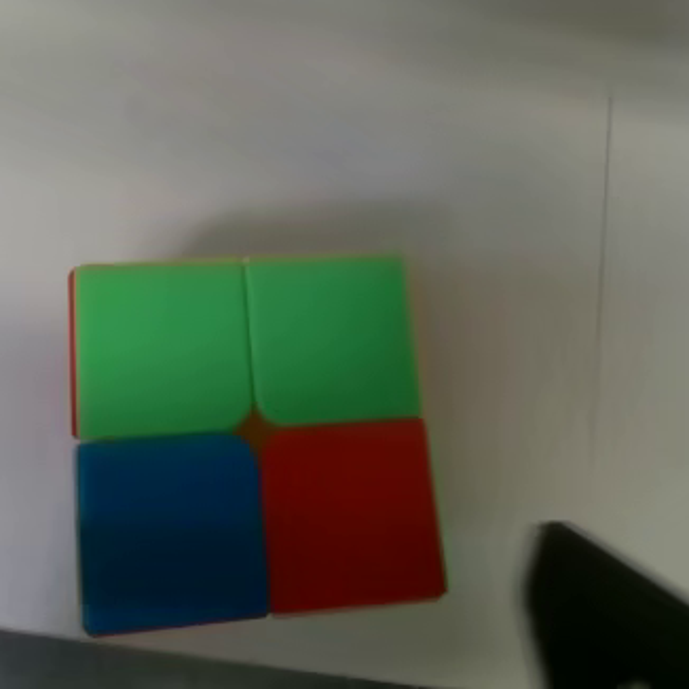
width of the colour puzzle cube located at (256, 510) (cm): 5.2
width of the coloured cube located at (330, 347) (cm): 2.6
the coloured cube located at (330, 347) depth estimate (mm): 108
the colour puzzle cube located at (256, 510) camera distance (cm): 10.0
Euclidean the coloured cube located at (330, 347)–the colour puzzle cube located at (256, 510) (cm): 2.7
